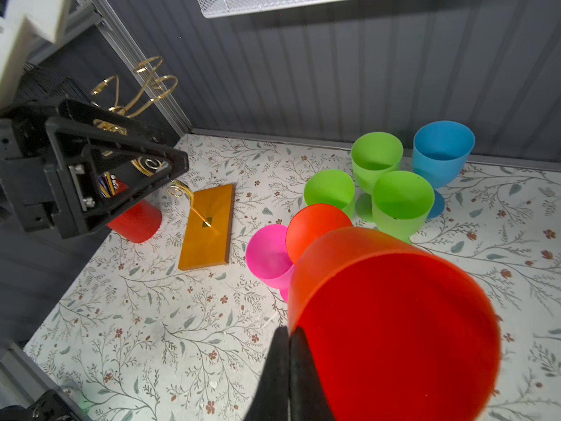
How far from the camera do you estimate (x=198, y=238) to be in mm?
596

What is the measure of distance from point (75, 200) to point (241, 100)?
24.97 inches

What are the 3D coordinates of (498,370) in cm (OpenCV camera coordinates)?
(8.2, 5.6, 8.6)

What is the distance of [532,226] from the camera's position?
16.12 inches

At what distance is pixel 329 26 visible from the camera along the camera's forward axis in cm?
44.5

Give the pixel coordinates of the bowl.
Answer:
(396, 328)

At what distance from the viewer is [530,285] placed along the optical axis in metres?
0.37

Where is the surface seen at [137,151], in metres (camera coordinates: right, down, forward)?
(-0.101, -0.040, 0.171)

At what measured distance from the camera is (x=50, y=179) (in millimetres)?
142

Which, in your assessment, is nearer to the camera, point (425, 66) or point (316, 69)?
point (425, 66)

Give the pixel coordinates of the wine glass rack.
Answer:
(148, 83)

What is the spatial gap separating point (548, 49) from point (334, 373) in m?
0.55

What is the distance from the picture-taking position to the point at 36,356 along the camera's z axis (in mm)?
583

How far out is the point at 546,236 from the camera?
1.296 feet

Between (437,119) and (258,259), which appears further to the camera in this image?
(437,119)

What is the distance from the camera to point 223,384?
17.15 inches

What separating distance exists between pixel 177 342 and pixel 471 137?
637mm

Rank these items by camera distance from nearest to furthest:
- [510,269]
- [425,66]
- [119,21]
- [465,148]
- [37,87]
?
[465,148] → [510,269] → [425,66] → [37,87] → [119,21]

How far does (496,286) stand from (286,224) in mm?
402
